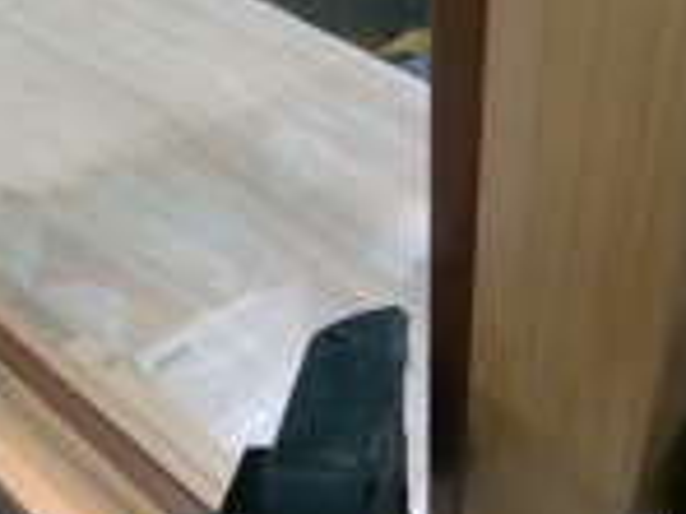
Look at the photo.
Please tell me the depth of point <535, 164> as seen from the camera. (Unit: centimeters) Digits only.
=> 6.4
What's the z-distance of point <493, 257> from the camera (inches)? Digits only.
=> 2.8
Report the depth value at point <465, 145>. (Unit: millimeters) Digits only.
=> 67
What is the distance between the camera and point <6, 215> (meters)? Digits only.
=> 0.224
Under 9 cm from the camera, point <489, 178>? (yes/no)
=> yes
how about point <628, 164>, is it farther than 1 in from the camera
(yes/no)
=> yes
